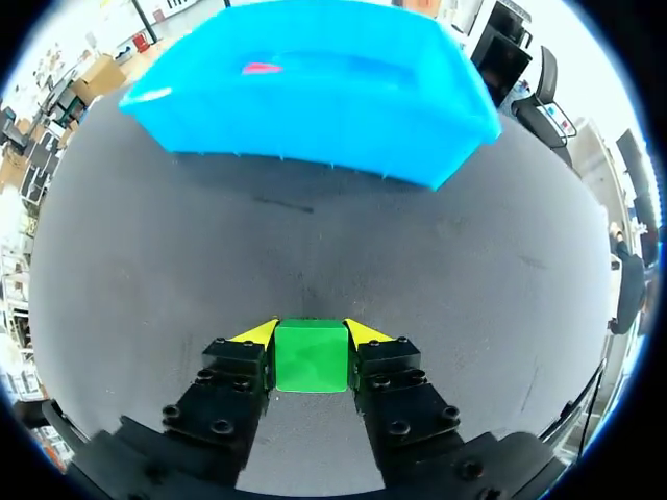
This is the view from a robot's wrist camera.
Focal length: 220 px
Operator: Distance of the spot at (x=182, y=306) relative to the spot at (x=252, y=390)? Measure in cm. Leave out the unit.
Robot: 9.0
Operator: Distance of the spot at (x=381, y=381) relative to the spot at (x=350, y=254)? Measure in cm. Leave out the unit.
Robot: 7.4
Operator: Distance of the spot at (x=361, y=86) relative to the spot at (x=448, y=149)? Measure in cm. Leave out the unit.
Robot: 5.5
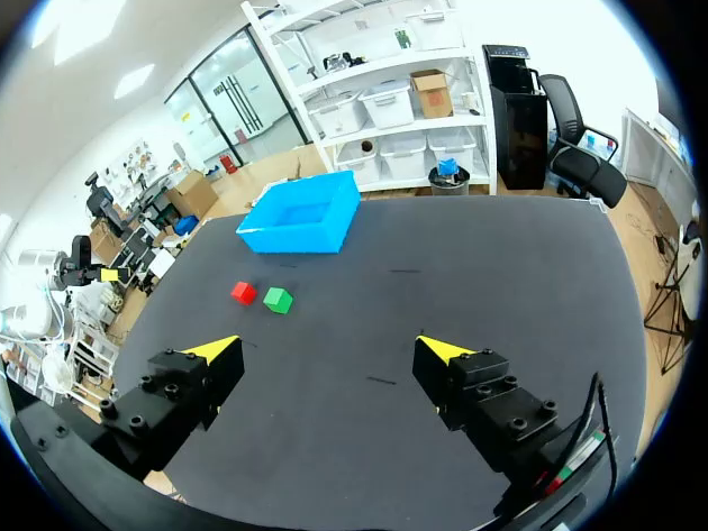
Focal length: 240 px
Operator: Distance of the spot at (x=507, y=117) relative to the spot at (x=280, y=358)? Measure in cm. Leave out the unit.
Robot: 162.9
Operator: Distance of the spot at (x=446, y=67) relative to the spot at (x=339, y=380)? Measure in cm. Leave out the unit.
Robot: 183.7
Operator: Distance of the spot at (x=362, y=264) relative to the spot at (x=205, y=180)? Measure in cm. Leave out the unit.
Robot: 350.1
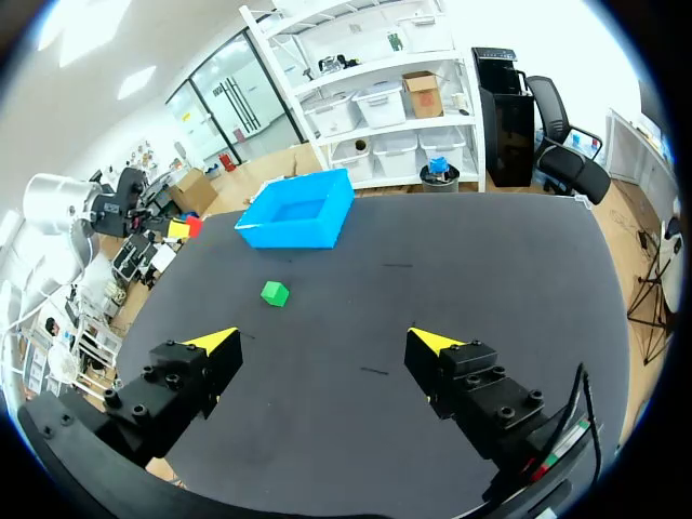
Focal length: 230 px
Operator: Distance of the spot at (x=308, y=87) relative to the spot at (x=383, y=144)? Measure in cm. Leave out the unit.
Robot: 66.1
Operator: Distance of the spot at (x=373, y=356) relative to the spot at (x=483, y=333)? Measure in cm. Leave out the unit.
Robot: 13.9
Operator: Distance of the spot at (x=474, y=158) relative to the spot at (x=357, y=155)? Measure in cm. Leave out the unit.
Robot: 86.3
